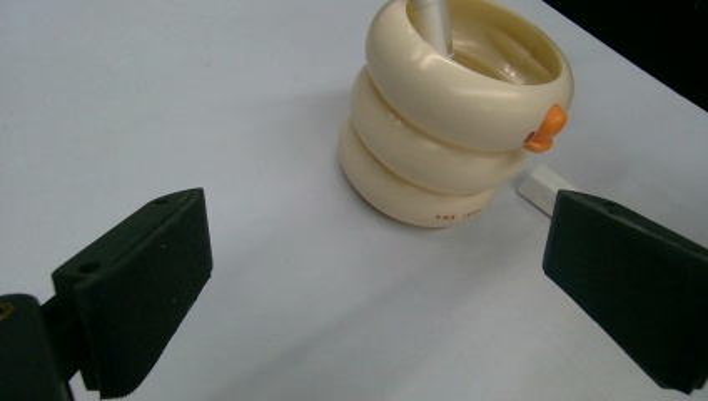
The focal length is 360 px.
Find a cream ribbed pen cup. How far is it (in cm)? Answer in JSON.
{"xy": [451, 117], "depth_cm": 15.0}
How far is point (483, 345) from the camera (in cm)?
18.4
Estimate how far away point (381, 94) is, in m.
0.170
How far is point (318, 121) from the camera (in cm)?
25.3
